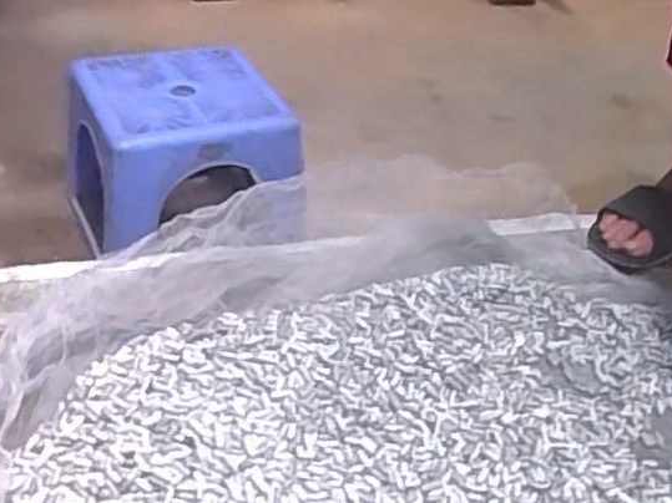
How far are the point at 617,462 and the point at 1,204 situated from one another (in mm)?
826

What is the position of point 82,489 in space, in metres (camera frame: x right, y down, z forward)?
(-0.169, 0.159, 0.574)

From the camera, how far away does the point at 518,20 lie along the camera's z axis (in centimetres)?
199.0

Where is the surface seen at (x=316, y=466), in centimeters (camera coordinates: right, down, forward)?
(-1.4, 15.6, 62.7)

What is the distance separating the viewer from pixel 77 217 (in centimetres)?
111.0

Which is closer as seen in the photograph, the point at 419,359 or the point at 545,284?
the point at 419,359

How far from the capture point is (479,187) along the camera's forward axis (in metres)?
0.887

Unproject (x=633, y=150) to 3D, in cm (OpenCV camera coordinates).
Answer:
(50.4, -17.2, 145.9)

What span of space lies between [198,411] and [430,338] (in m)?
0.243

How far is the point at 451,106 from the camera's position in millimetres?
1523

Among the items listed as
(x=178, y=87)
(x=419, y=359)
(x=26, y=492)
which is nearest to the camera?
(x=26, y=492)

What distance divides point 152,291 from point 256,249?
130 mm

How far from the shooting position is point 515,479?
67.6cm

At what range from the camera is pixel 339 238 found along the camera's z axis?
921 millimetres

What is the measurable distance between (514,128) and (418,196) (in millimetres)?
672

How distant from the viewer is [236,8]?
5.714ft

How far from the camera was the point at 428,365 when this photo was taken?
2.463 feet

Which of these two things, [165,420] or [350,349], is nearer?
[165,420]

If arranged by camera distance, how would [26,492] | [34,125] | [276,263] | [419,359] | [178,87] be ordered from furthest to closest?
[34,125], [178,87], [276,263], [419,359], [26,492]

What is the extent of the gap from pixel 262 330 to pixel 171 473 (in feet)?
0.632

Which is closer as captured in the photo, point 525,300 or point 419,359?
point 419,359

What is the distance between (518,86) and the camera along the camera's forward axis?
1.505m

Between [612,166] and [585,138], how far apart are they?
6.6cm
